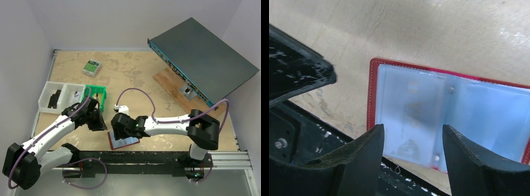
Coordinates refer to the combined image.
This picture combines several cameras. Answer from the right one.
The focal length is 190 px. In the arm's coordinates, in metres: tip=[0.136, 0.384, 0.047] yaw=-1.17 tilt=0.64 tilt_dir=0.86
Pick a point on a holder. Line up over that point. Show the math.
Holder: pixel (373, 95)
Spot straight below the gripper: (423, 118)
Offset right in the picture ~ -0.054 m
Offset up in the picture ~ 0.015 m
Picture right, in the arm's axes = (cos(yaw), sin(yaw)) = (cos(-1.17), sin(-1.17)) = (0.390, -0.921)
Picture up, in the arm's axes = (-sin(yaw), cos(yaw)) = (0.921, 0.390)
Move = offset right * picture right + offset up * picture up = -0.054 * (0.390, -0.921) + 0.015 * (0.921, 0.390) = (-0.007, 0.056) m
Target = tip + move = (0.136, 0.384) + (-0.007, 0.056) = (0.129, 0.440) m
Length of the move = sqrt((-0.007)**2 + 0.056**2) = 0.056 m
Lined up already (within 0.02 m)? 0.056 >= 0.02, so no
